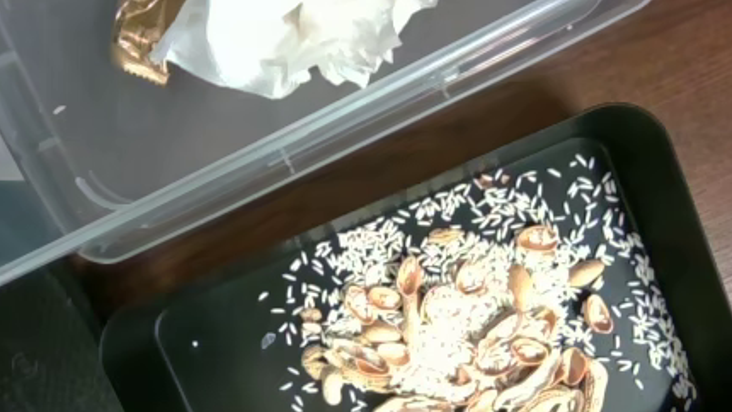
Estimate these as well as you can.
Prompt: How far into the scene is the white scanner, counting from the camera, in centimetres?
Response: not visible

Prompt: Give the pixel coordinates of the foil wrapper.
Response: (154, 16)

